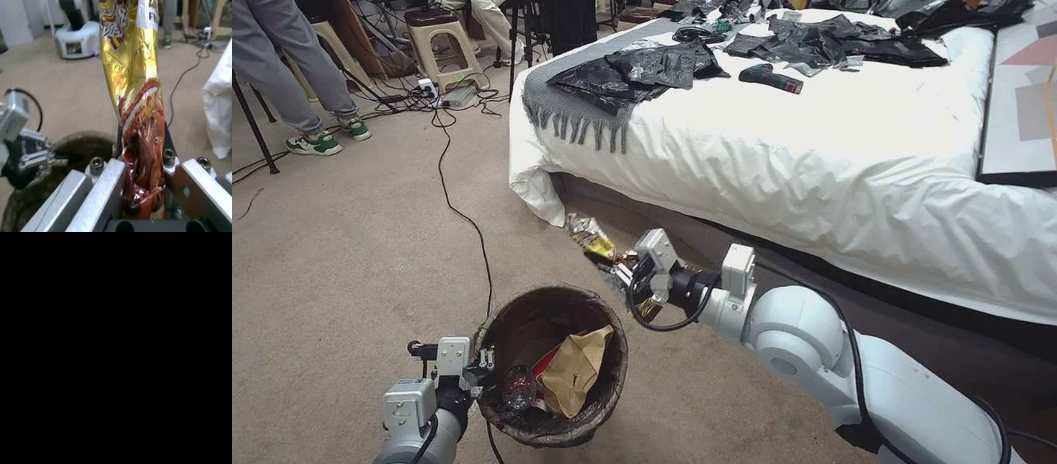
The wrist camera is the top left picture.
camera to the surface at (225, 67) distance pls
No need to be exact. Answer: Relative to the camera, the surface at (225, 67) sits at a depth of 2 ft.
Find which of the surface at (84, 42) and the surface at (173, 67) lies farther from the camera. Answer: Comparing the surface at (173, 67) and the surface at (84, 42), the more distant object is the surface at (84, 42).
Find the depth of the surface at (169, 91). No need to be exact. Answer: Measured from the camera, the surface at (169, 91) is 4 ft away.
depth check: the surface at (226, 38) vs the surface at (48, 40), which is farther Answer: Between the surface at (226, 38) and the surface at (48, 40), the object deeper in the scene is the surface at (48, 40).
Can you estimate how far the surface at (173, 67) is from the surface at (226, 38)? No need to be exact. Answer: The segment joining the surface at (226, 38) and the surface at (173, 67) has a length of 3 ft.
In this picture, how far from the camera is the surface at (31, 43)? No need to be exact. Answer: The surface at (31, 43) sits 8 ft from the camera.
